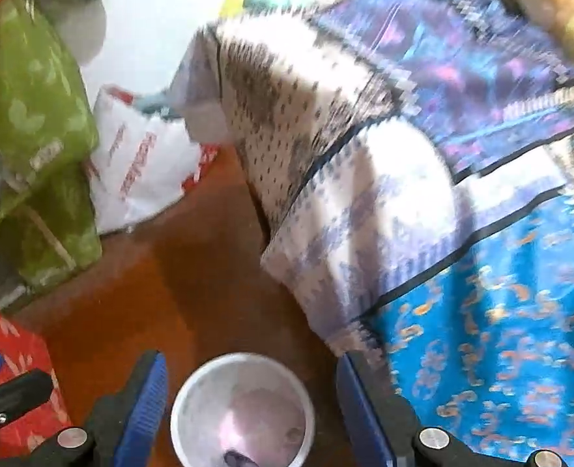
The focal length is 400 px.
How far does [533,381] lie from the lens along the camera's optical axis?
0.727 feet

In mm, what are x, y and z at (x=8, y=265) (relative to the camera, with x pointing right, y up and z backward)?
(-605, -61, -724)

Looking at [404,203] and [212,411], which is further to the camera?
[212,411]

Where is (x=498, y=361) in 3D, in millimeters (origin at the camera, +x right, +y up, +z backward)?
(142, -81, -231)

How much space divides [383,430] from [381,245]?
0.204m

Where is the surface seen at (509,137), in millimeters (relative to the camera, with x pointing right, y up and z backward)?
(192, 84, -301)

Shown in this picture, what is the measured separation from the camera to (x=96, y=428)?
3.06 inches

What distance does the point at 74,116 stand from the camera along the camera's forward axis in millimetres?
526

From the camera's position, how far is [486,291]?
0.241 m

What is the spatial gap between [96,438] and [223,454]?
58.0cm

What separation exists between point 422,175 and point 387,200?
0.032 m

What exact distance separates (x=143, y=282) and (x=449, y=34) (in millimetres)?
723

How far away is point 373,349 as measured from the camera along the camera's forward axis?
1.043 feet

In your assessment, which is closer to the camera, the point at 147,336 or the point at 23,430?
the point at 23,430

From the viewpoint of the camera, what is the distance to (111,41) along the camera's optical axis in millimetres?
856

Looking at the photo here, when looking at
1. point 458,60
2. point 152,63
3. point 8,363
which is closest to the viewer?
point 458,60

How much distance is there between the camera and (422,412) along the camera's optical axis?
26.3 cm

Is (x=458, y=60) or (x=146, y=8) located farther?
(x=146, y=8)

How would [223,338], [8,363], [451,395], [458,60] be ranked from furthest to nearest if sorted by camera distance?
[223,338] > [8,363] > [458,60] > [451,395]

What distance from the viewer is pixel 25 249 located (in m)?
0.711

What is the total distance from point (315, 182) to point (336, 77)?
0.086 meters

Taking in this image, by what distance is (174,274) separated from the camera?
0.810m

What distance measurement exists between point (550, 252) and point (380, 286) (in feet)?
0.425
